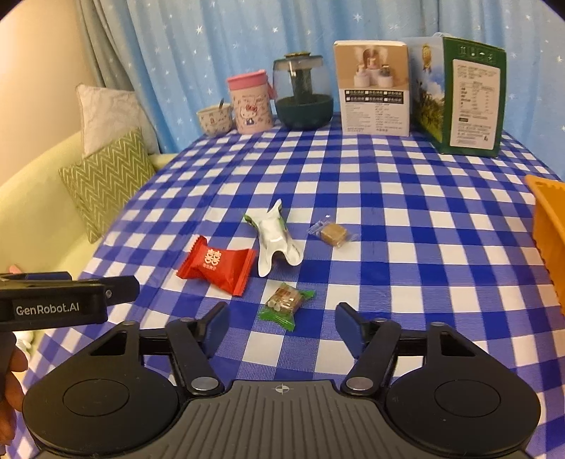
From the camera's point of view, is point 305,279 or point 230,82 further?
point 230,82

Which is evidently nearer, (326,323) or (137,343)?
(137,343)

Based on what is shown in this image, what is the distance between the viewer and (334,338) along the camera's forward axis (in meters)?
0.19

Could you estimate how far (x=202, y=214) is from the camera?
338 millimetres

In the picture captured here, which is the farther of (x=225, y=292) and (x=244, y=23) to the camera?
(x=244, y=23)

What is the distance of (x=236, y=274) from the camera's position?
23.9 centimetres

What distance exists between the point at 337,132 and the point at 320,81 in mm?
117

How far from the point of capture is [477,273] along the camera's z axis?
19.9 cm

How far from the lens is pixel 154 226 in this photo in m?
0.34

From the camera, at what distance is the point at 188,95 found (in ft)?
3.16

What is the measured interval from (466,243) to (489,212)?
0.08m

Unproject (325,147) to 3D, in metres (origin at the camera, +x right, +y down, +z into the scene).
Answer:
(0.075, -0.167, 0.432)

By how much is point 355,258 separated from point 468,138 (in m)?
0.32

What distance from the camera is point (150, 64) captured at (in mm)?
861

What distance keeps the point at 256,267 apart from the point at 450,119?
1.225 ft

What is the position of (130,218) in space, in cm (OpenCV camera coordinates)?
(-24.2, -4.2, 37.1)

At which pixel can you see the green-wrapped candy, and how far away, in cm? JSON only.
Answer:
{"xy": [285, 304], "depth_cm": 20.4}

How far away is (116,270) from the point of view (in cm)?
28.7
